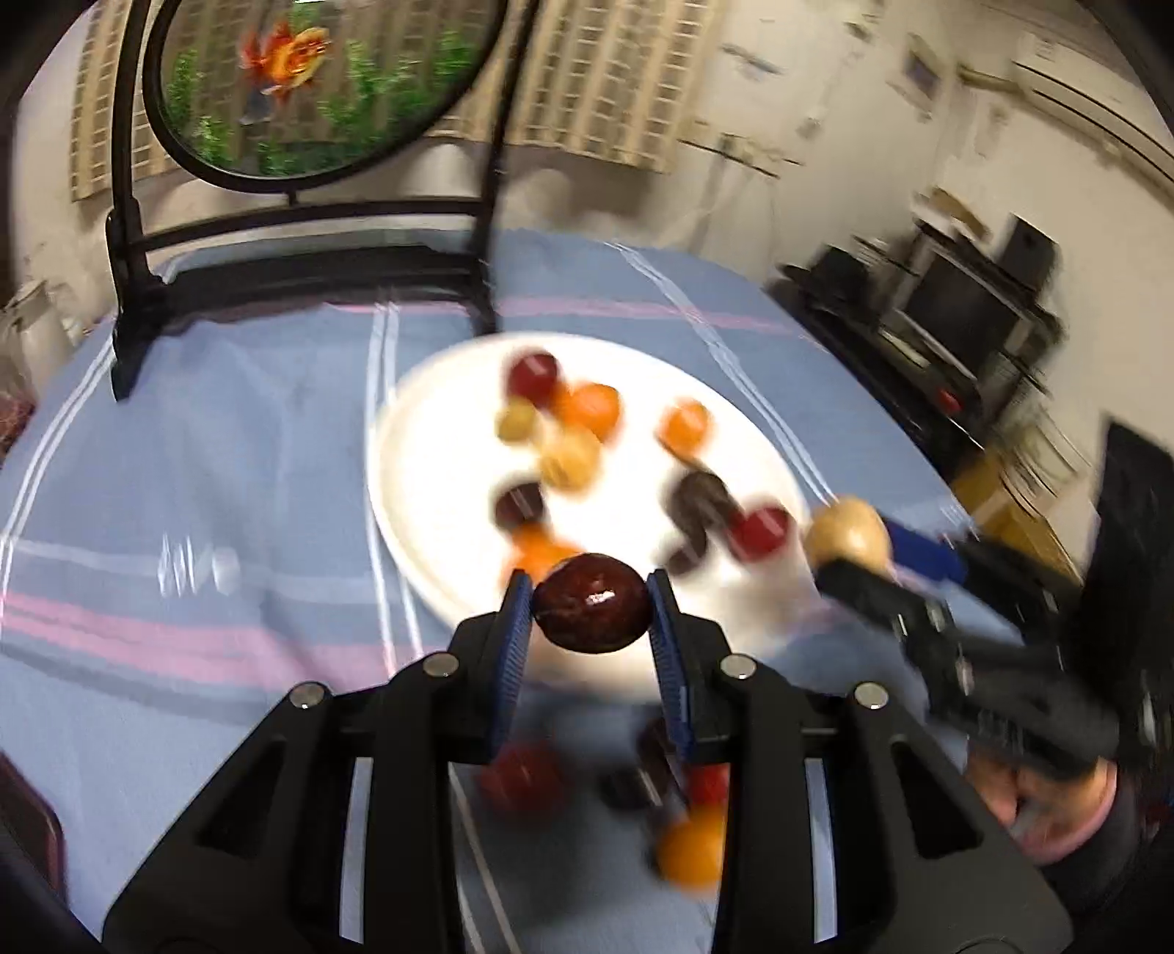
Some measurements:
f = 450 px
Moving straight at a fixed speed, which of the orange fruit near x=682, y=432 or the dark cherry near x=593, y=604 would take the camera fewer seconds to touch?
The dark cherry.

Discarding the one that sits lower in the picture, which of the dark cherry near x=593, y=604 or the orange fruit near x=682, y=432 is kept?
The orange fruit.

